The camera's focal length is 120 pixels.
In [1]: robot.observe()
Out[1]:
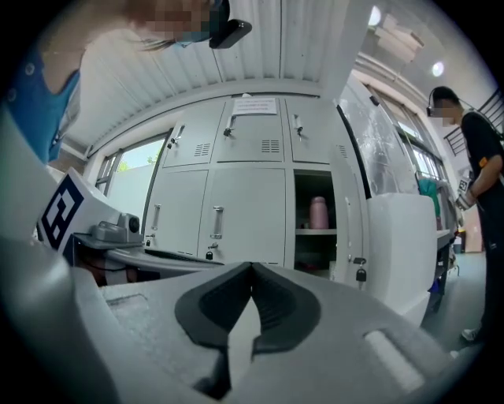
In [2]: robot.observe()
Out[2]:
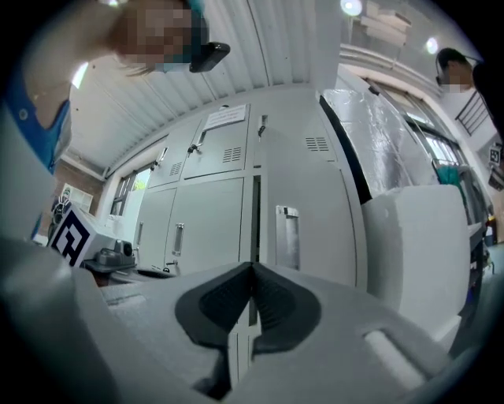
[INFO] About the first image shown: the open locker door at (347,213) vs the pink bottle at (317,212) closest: The open locker door
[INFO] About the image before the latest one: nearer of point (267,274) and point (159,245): Point (267,274)
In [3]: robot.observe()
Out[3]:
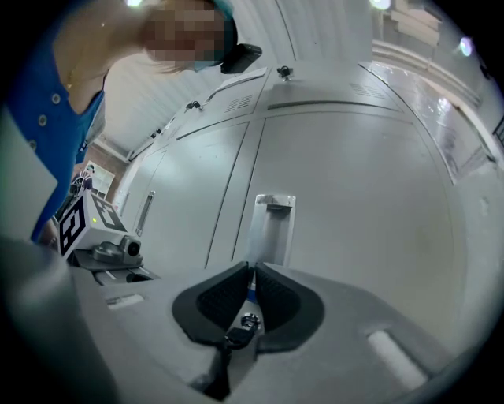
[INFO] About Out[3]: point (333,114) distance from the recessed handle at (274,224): 0.183 meters
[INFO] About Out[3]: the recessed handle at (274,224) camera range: 0.122 meters
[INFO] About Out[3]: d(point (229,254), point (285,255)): 0.059 meters
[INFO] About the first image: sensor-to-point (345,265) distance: 0.184 meters
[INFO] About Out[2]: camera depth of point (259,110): 0.474 meters
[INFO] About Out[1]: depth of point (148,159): 1.554 meters
